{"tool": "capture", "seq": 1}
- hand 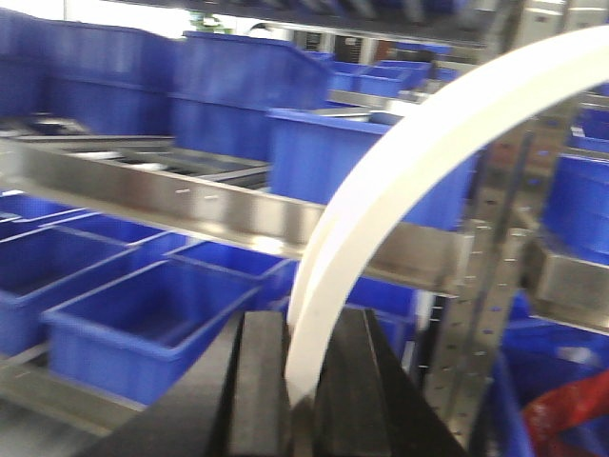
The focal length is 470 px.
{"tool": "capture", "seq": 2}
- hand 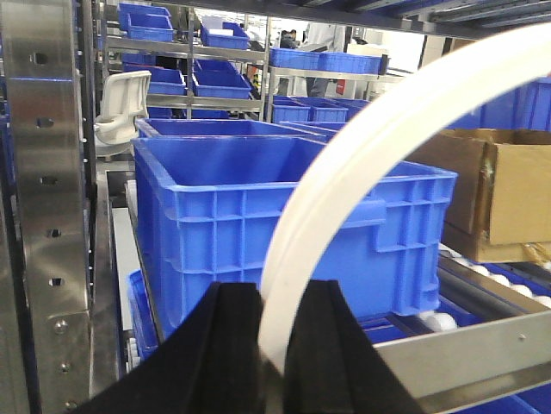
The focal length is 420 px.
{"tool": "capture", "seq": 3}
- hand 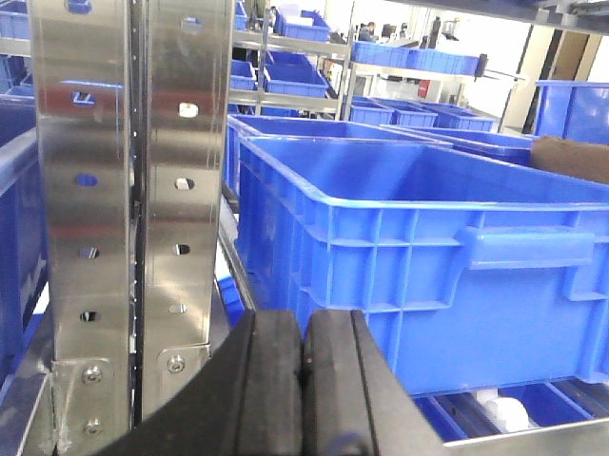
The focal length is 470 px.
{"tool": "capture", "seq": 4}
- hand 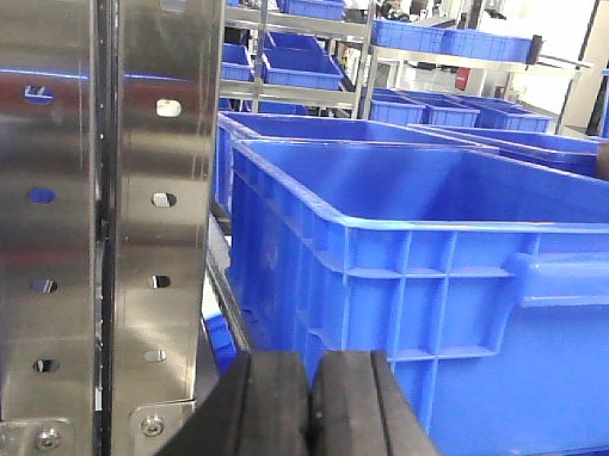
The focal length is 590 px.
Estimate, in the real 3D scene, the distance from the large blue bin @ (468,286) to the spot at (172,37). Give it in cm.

20.6

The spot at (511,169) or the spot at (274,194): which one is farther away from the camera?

spot at (511,169)

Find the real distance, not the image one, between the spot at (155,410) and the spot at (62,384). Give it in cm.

6.0

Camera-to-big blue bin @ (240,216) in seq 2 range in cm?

37.5

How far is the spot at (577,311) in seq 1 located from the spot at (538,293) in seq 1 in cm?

6.9

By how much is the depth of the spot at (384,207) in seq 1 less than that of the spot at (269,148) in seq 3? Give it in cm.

61.5

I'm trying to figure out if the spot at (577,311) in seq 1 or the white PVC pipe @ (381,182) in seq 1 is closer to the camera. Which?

white PVC pipe @ (381,182) in seq 1

